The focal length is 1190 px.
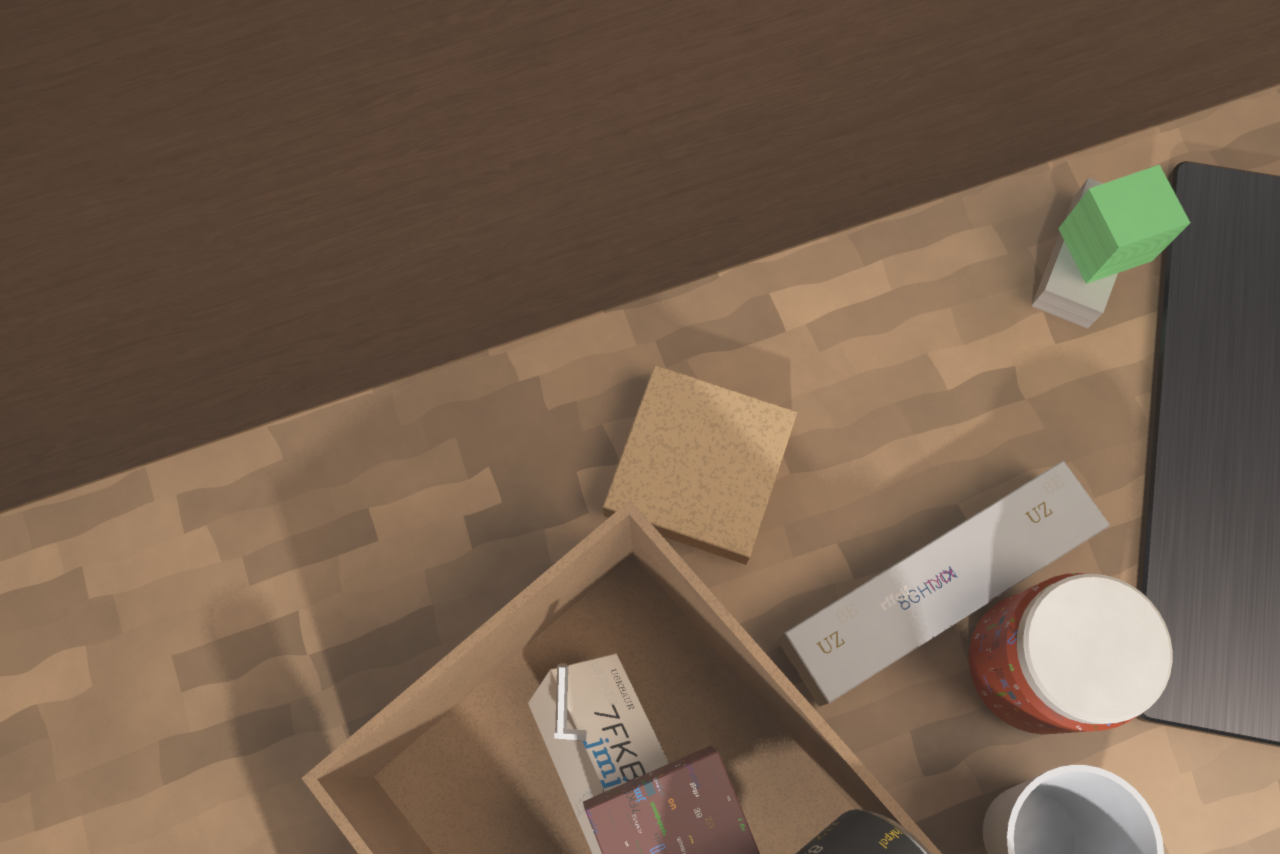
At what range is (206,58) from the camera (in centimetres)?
184.8

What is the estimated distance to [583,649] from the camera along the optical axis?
2.232 feet

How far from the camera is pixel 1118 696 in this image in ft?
1.889

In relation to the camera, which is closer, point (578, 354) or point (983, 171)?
point (578, 354)

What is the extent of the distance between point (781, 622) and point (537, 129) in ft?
4.195

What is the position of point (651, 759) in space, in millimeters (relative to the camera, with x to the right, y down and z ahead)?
(6, 171, 613)

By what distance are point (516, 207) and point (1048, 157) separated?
80.0 centimetres

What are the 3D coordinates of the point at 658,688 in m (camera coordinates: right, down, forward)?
(0.010, 0.148, 0.674)

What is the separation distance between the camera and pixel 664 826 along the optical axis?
55.8 centimetres

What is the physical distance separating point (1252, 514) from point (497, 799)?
460mm

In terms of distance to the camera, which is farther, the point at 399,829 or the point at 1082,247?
the point at 1082,247

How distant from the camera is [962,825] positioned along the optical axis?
0.655 m

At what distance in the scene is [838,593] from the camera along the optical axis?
69.0 centimetres

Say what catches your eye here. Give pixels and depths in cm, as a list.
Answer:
- box (941, 583): 65.1 cm
- jar (1071, 655): 58.1 cm

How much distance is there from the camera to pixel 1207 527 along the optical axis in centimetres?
68.7

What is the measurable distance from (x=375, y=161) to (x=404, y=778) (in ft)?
4.296

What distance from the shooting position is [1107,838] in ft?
2.020

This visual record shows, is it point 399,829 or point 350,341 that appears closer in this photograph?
point 399,829
